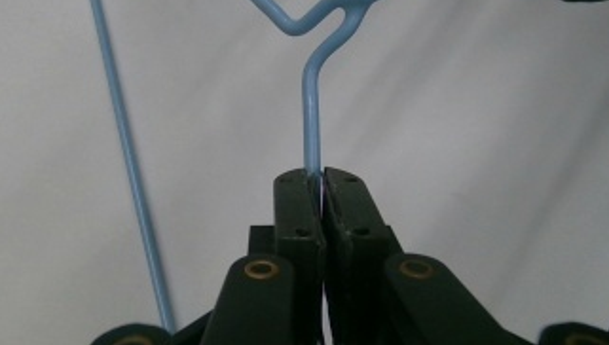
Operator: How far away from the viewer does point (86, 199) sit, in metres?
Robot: 0.167m
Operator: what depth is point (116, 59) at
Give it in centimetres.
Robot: 18.6cm
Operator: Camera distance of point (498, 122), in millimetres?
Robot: 184mm
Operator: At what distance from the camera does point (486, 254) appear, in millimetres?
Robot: 168mm
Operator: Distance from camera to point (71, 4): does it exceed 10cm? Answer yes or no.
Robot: yes
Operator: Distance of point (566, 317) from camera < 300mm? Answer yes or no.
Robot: yes
